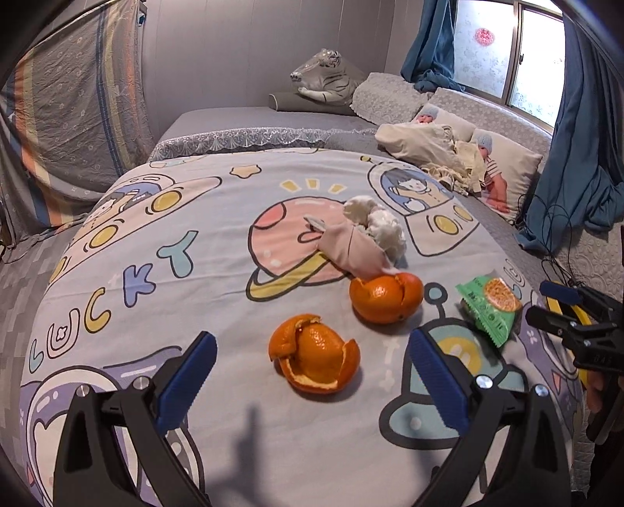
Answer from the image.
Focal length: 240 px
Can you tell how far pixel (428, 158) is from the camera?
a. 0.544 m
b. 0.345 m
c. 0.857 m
c. 0.857 m

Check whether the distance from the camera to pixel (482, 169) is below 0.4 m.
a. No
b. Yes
a. No

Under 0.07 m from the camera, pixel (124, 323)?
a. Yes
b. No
b. No

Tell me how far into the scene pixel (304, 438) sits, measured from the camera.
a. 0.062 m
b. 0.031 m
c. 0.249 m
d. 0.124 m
d. 0.124 m

